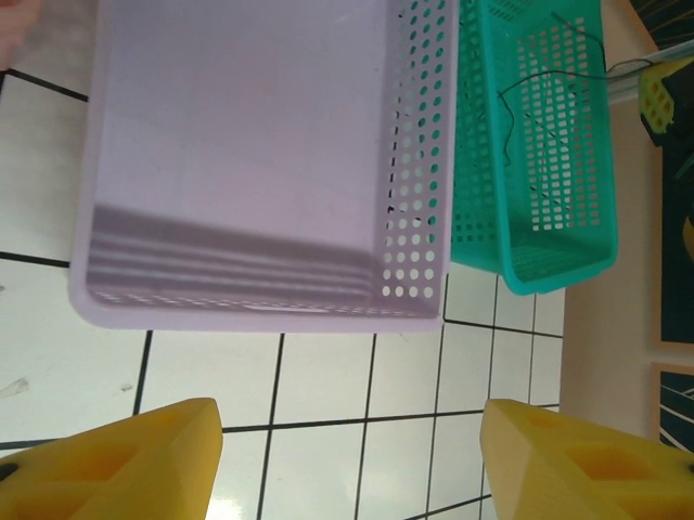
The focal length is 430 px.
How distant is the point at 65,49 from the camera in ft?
0.82

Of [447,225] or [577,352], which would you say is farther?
[577,352]

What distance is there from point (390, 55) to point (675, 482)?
417 millimetres

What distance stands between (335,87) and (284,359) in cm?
23.6

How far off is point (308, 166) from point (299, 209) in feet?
0.12

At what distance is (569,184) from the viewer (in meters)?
0.54

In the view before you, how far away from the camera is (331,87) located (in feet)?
1.22

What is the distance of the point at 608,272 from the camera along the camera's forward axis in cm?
66.8

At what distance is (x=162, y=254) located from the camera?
27.9cm

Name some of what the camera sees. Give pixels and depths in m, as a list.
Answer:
- purple basket (249, 163): 0.321 m

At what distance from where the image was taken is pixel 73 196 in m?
0.25

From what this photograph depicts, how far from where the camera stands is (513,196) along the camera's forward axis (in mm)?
555

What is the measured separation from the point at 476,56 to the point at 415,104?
62mm

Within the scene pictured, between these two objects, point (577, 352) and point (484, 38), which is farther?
point (577, 352)

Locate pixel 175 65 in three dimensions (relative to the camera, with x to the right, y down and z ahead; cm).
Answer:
(-11.4, -13.3, 28.7)

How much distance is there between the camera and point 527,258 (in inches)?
18.69

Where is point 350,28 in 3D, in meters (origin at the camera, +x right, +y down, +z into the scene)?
(0.005, -0.212, 0.387)

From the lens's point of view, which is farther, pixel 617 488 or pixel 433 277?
pixel 433 277
